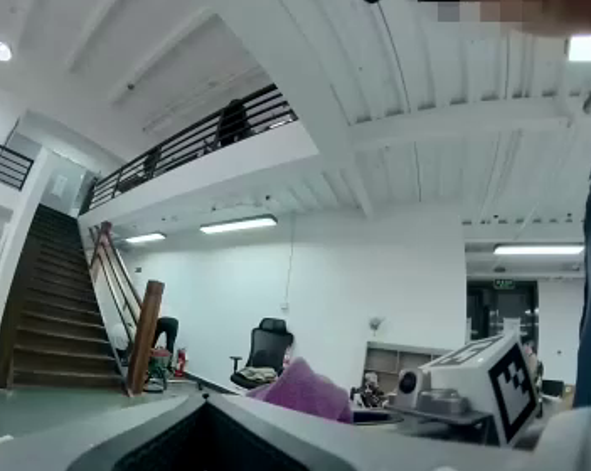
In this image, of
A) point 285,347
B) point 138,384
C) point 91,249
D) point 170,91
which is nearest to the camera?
point 138,384

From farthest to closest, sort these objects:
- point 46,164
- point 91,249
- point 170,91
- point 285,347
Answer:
point 170,91 → point 91,249 → point 285,347 → point 46,164

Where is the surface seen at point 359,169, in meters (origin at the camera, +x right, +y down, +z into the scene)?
(0.597, -0.610, 2.436)

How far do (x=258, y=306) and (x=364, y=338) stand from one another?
1.40 meters

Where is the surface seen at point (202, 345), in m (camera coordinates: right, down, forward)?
(-1.317, 1.650, 3.378)

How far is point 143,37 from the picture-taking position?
415.5 centimetres

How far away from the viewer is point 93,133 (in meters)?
5.09

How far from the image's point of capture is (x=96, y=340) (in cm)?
222.8

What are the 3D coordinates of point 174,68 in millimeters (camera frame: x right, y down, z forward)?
(-2454, -3935, 4912)

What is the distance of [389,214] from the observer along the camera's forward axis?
121.50 inches

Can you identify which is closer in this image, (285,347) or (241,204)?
(285,347)

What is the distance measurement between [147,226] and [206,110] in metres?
3.49

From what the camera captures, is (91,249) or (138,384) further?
(91,249)

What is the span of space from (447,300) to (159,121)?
289.95 inches

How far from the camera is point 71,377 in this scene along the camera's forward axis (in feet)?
5.04

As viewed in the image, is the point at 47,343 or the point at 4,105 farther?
the point at 4,105

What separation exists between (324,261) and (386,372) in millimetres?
1426

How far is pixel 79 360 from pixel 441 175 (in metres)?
4.21

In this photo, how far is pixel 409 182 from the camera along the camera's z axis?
9.091 feet

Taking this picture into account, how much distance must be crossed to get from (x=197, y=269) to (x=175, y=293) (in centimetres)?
62.2

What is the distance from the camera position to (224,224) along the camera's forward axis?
10.586 feet

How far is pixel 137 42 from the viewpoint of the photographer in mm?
4220

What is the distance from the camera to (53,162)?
156.1 centimetres
